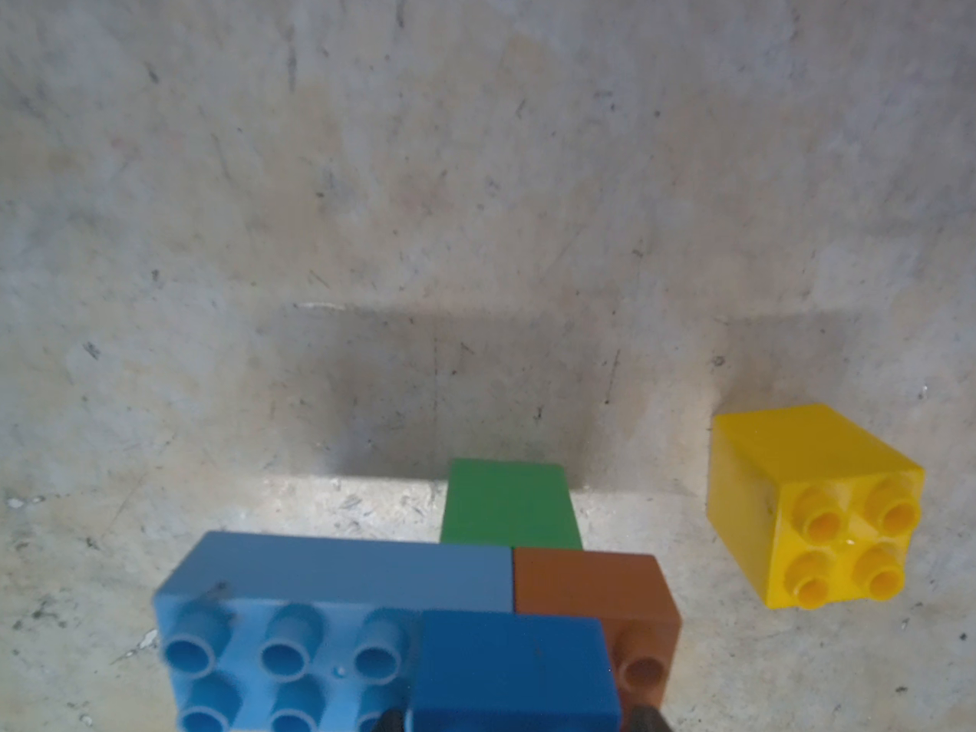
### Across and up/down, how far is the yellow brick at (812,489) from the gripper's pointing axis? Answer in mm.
62 millimetres to the right, then 26 millimetres up

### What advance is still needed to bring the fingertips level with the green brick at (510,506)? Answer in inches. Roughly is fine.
around 2 inches

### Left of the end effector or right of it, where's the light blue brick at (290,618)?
left

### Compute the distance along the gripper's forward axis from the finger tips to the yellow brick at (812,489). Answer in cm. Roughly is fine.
around 3 centimetres

